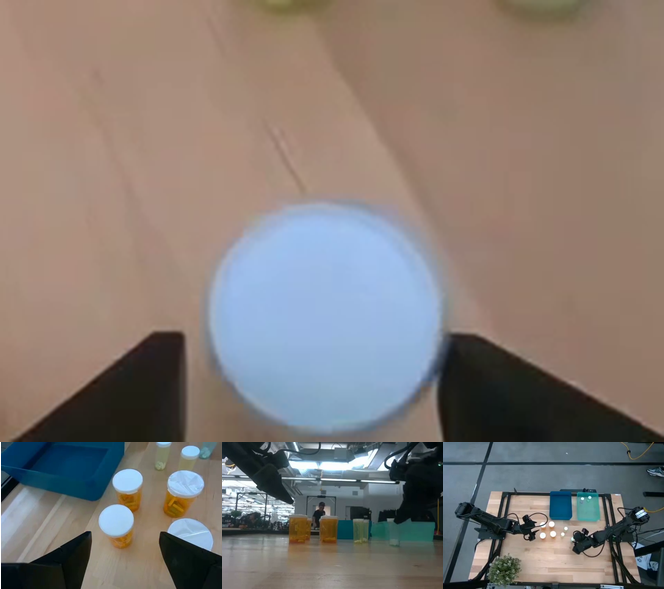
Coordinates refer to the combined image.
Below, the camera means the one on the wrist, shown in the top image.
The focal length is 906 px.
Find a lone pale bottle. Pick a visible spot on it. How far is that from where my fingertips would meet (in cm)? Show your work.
Where the fingertips would meet: pixel (329, 370), depth ≈ 10.9 cm
Lone pale bottle: pixel (322, 319), depth ≈ 10.1 cm
Ahead = object depth - fingertip depth = 10.1 - 10.9 = -0.8 cm
Right of the fingertips ≈ -0.1 cm
Down from the fingertips ≈ -0.7 cm
Total distance = √(ahead² + right² + down²) = √((-0.8)² + (-0.1)² + (-0.7)²) = 1.1 cm
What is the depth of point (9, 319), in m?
0.165
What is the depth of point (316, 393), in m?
0.098
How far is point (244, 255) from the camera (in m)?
0.104
